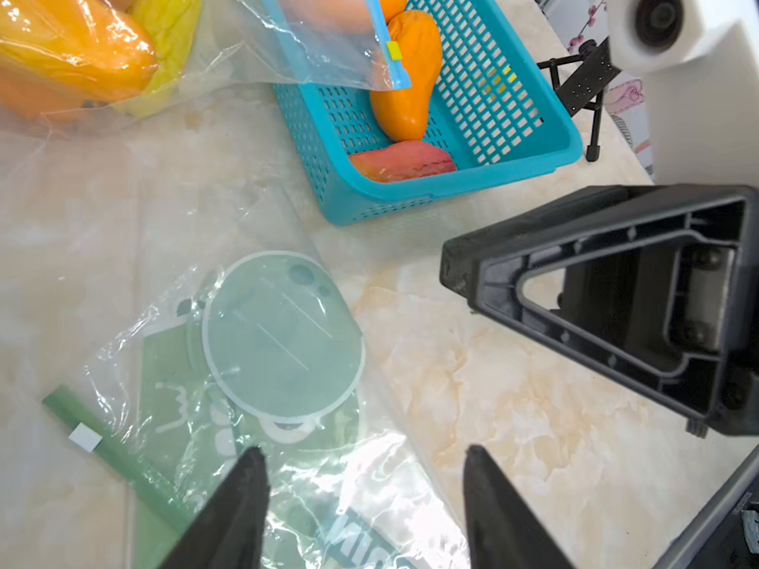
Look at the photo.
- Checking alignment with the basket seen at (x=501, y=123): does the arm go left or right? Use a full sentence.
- In the photo, the basket is found to the right of the gripper.
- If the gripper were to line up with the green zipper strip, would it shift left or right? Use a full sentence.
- To center on the green zipper strip, the arm must translate left.
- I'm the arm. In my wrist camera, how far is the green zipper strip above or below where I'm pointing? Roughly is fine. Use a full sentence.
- For the arm to point straight at the green zipper strip, its up/down shift in the gripper's own frame is 13 cm down.
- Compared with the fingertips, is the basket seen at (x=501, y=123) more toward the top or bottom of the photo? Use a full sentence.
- The basket seen at (x=501, y=123) is closer to the top edge than the fingertips.
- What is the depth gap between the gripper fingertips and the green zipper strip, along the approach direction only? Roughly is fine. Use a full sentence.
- The green zipper strip lies ahead of the gripper tips, along the gripper axis, by 8 cm.
